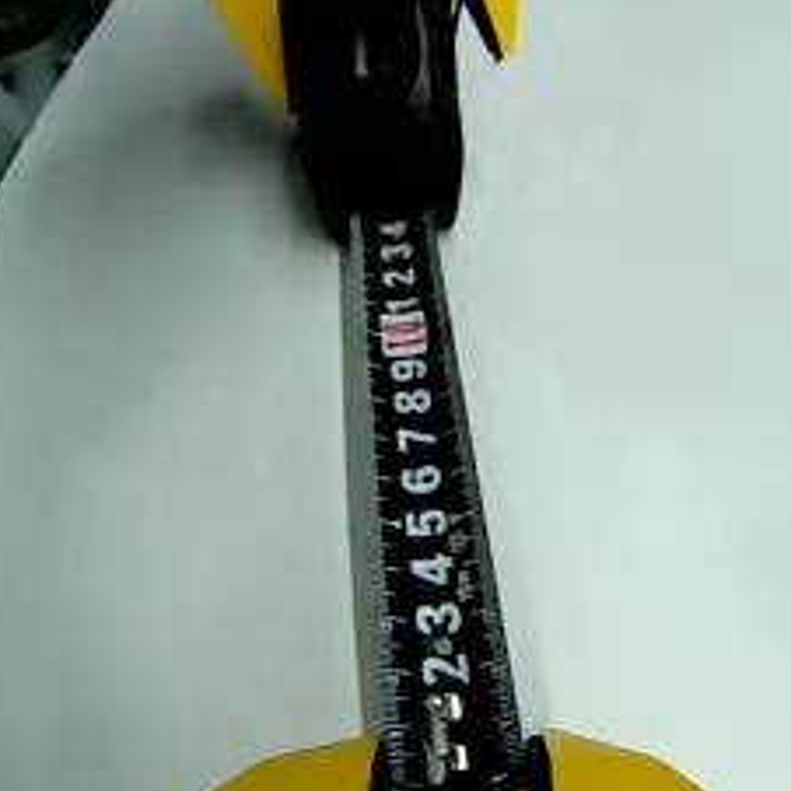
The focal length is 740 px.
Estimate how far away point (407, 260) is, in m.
0.192
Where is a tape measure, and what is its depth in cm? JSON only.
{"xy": [446, 715], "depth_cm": 11.8}
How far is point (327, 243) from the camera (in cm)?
21.4
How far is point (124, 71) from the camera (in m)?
0.302
